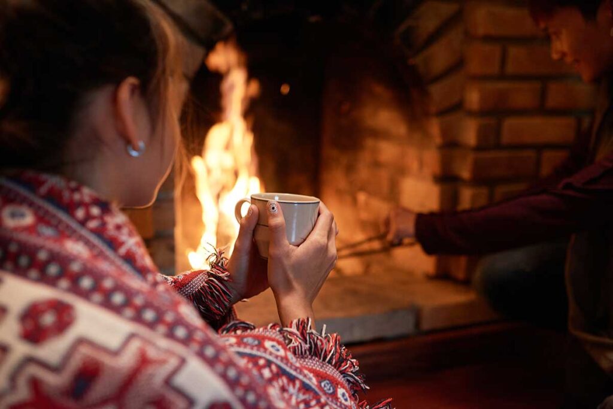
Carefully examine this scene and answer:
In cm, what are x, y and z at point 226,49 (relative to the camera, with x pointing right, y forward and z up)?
(-23, 169, 45)

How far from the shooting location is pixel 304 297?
0.78 meters

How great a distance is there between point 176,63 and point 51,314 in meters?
0.32

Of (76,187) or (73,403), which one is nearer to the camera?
(73,403)

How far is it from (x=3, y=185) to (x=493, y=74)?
4.47ft

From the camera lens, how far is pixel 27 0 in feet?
1.75

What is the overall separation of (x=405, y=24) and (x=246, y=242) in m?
0.97

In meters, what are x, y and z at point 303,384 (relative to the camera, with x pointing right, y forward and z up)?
(0.00, 0.64, -0.20)

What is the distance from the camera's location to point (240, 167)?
1.80 m

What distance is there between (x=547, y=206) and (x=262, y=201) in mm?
652

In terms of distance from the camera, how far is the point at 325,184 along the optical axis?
218cm

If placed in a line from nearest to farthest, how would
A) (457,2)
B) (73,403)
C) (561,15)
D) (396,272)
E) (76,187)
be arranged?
(73,403)
(76,187)
(561,15)
(457,2)
(396,272)

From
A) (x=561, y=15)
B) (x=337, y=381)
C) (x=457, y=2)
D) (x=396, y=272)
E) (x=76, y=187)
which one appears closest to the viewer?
(x=76, y=187)

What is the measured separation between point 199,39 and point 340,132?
2.60ft

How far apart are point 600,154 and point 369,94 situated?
2.82ft

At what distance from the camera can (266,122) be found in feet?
6.42

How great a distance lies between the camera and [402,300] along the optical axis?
1.66m

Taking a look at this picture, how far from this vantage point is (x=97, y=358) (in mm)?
467

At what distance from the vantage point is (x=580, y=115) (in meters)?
1.71

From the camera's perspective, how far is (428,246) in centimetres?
129

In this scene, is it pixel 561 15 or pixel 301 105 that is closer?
pixel 561 15

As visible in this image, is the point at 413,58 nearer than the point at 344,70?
Yes

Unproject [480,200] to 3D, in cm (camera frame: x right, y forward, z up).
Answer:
(49, 167, 1)
